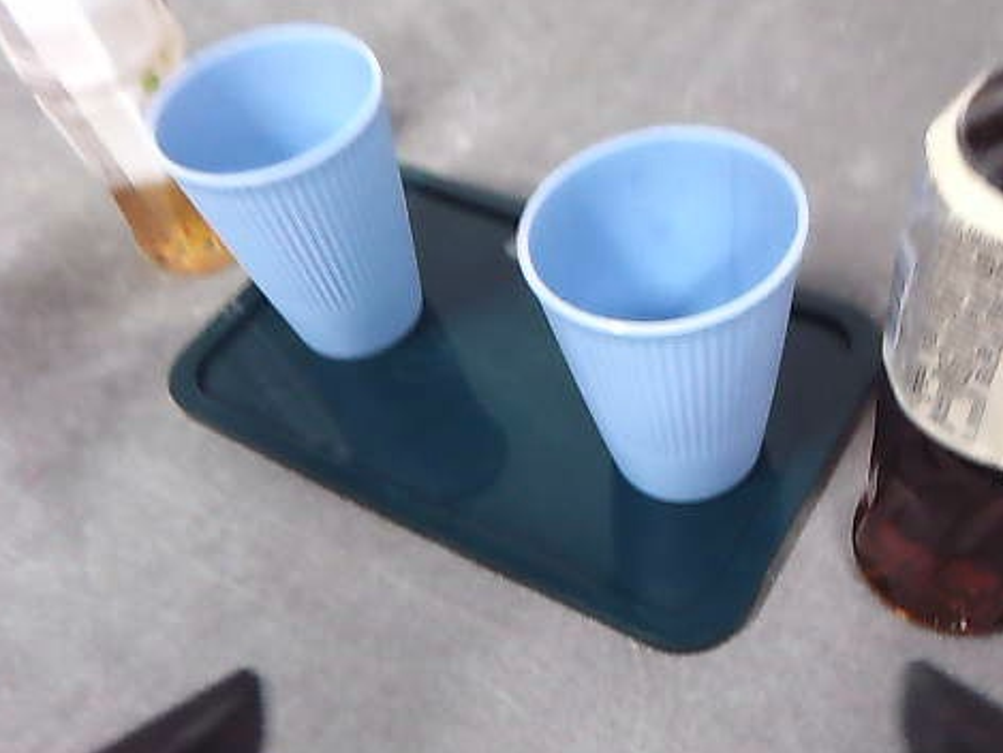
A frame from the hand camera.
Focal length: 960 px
[request] Seen through the front of a slide of this image, which side holds the blue cup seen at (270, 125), left or right?
A) right
B) left
[reply] B)
[request] Is the blue cup closest to the right or left edge of the photo?
A) left
B) right
[reply] A)
